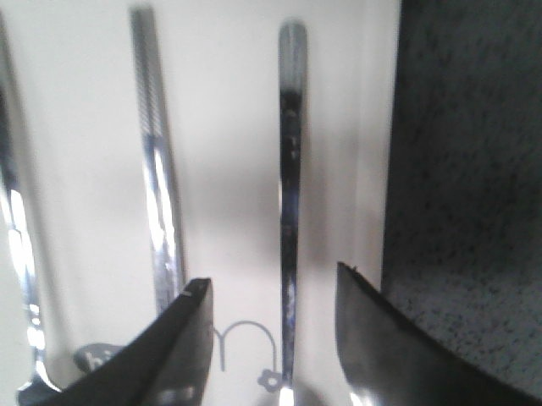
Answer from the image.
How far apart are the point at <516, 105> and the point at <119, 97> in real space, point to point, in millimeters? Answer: 141
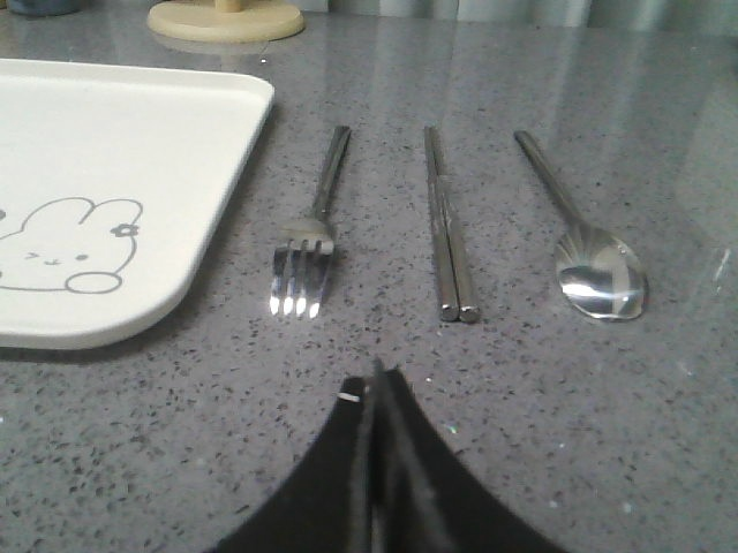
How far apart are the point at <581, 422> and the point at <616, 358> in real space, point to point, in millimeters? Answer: 35
